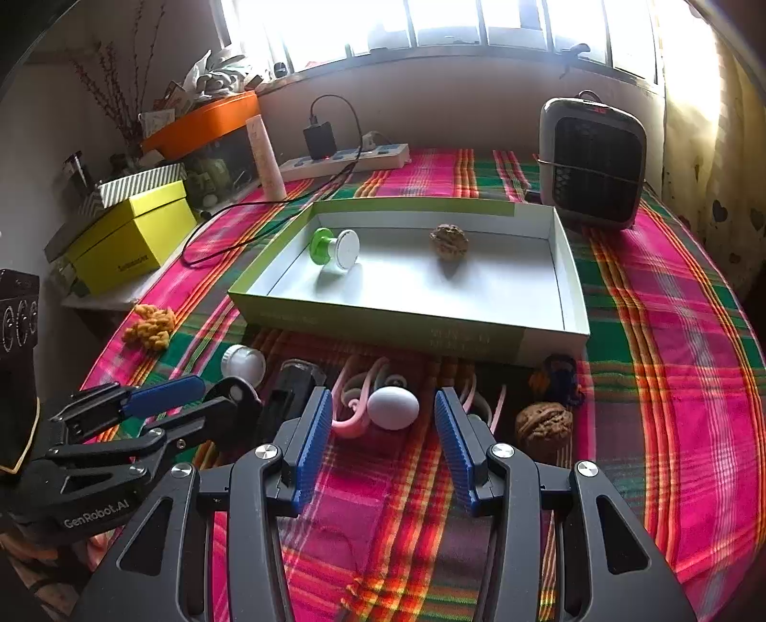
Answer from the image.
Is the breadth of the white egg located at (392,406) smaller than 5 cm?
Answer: Yes
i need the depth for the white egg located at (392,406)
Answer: Approx. 13.7 cm
